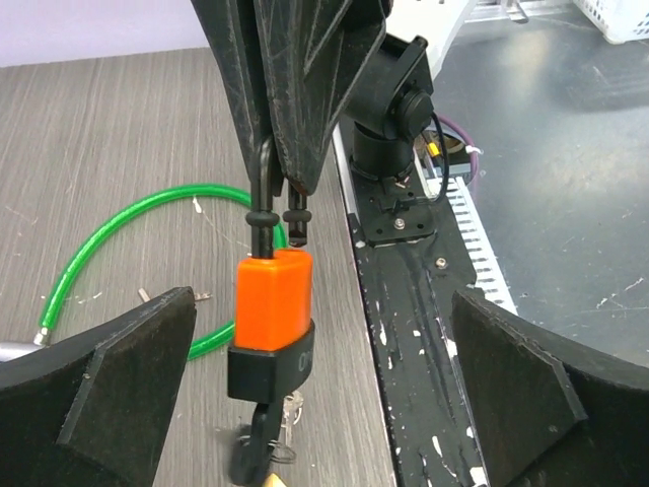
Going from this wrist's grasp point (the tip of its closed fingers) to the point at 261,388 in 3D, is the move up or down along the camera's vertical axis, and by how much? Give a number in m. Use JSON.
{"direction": "down", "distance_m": 0.024}

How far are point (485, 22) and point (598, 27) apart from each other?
15.0 centimetres

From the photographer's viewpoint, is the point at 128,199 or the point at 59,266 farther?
the point at 128,199

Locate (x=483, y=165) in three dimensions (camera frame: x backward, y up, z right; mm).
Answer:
(-470, 84, 171)

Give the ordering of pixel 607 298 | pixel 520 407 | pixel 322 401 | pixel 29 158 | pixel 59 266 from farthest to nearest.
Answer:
1. pixel 29 158
2. pixel 59 266
3. pixel 607 298
4. pixel 322 401
5. pixel 520 407

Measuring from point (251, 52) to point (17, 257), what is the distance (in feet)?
1.35

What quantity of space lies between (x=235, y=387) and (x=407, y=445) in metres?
0.24

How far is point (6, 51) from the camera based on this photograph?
608 mm

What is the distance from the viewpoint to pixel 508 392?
10.2 centimetres

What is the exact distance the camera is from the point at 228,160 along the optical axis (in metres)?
0.49

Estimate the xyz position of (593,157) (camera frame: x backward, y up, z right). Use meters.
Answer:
(-0.472, 0.094, 0.294)

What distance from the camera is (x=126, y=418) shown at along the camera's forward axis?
0.325 feet

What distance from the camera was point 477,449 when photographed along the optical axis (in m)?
0.32

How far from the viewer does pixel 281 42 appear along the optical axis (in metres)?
0.12

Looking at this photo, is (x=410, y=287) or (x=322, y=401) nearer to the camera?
(x=322, y=401)

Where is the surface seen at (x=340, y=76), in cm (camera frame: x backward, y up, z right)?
(-16.0, 6.1, 0.6)

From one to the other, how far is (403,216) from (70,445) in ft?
1.24

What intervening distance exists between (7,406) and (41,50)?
715 mm

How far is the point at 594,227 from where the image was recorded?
422mm

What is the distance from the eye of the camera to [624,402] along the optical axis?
2.44 inches

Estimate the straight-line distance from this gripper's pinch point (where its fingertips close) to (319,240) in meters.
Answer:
0.28

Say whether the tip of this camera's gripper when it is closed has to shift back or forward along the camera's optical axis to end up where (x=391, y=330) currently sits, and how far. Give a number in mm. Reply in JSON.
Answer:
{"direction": "forward", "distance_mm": 224}

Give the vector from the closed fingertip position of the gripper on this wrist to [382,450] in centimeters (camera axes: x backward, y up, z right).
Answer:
(-17.3, -13.5, 4.5)

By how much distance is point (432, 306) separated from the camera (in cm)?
38.3

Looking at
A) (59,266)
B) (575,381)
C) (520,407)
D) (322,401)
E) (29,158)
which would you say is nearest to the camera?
(575,381)

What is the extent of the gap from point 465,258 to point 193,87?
1.317ft

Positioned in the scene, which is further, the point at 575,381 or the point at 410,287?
the point at 410,287
